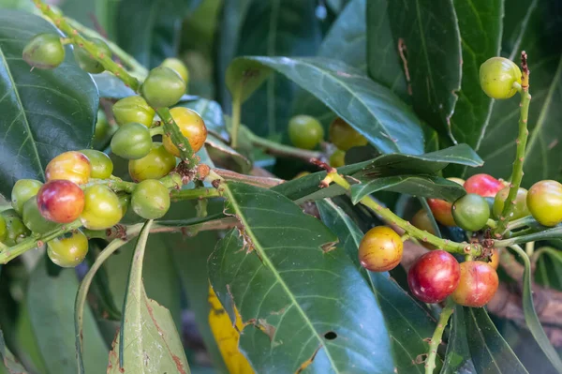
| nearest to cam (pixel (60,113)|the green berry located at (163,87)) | green berry located at (163,87) |
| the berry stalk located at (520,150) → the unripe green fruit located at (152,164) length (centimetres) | 8.9 |
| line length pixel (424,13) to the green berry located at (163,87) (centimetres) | 11.1 |
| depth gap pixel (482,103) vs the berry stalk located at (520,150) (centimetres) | 6.3 |
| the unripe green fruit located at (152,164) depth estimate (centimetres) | 21.3 |
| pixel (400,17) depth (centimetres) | 28.1 |
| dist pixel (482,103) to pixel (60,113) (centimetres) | 12.7 |
